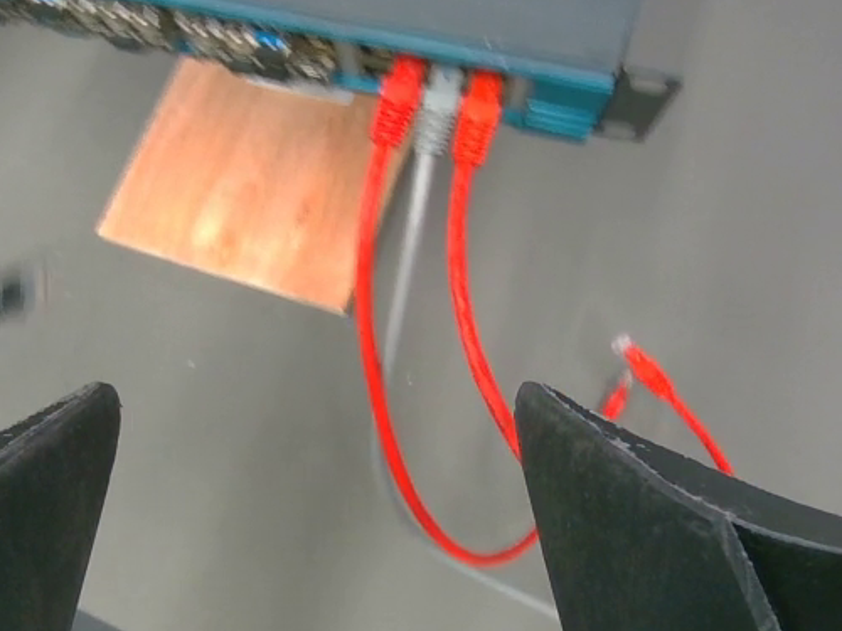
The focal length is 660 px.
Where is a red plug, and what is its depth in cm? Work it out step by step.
Location: (480, 108)
Opposite edges: (467, 163), (492, 72)
Size in the image = sqrt((492 - 467)^2 + (163 - 72)^2) = 94 px
Actual size: about 3.3 cm
Distance from the camera = focal length * actual size / size in the image = 660 * 3.3 / 94 = 23.2 cm
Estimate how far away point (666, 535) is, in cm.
8.5
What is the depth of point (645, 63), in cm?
54.1
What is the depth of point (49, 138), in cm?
60.2
